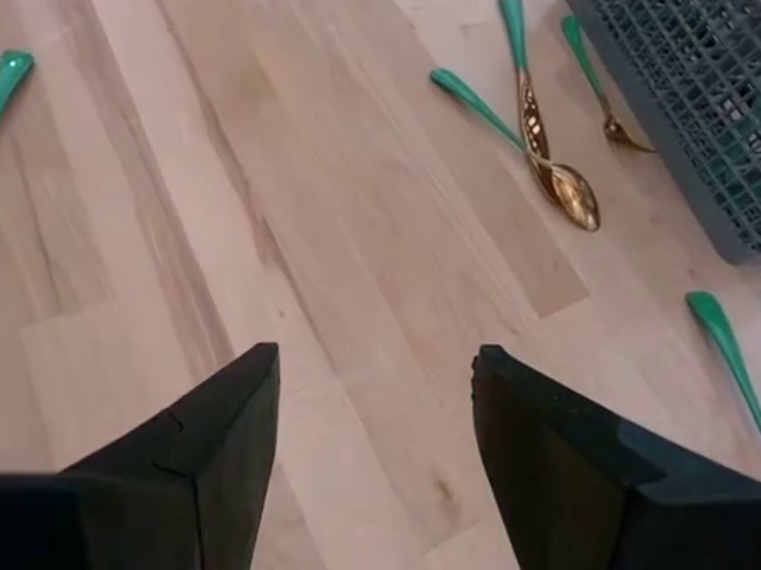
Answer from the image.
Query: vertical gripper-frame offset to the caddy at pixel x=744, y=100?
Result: 34 millimetres up
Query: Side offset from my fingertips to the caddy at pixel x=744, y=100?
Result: 280 millimetres to the right
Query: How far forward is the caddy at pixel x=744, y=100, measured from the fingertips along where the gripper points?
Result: 297 millimetres
